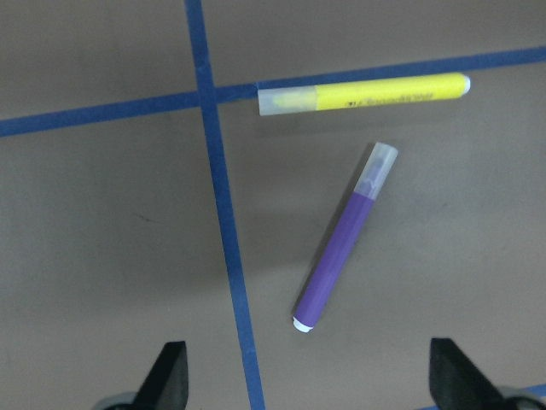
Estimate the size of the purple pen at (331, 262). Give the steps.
Actual size ≈ 12.5 cm
Endpoints: (299, 330), (388, 145)
Size in the image = √((388 - 299)² + (330 - 145)²) = 205 px
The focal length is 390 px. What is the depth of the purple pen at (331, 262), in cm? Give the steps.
Depth = focal length × actual size / size in the image = 390 × 12.5 / 205 = 23.8 cm
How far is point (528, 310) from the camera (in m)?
0.26
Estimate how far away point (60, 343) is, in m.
0.24
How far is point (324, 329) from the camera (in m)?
0.25
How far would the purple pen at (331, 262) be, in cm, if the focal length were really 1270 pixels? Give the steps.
Depth = focal length × actual size / size in the image = 1270 × 12.5 / 205 = 77.4 cm
